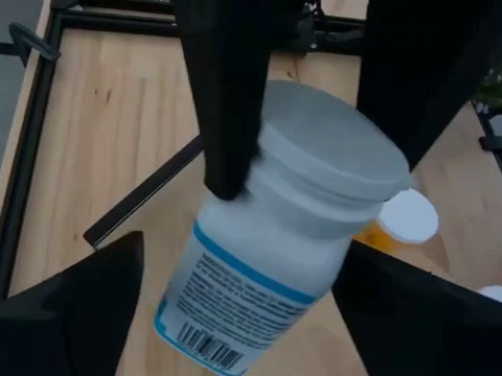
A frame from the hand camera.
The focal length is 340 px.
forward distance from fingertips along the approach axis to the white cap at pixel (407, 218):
12 cm
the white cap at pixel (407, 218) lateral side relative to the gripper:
right
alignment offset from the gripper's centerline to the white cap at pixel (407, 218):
13 cm right, then 4 cm down
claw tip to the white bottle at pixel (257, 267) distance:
3 cm
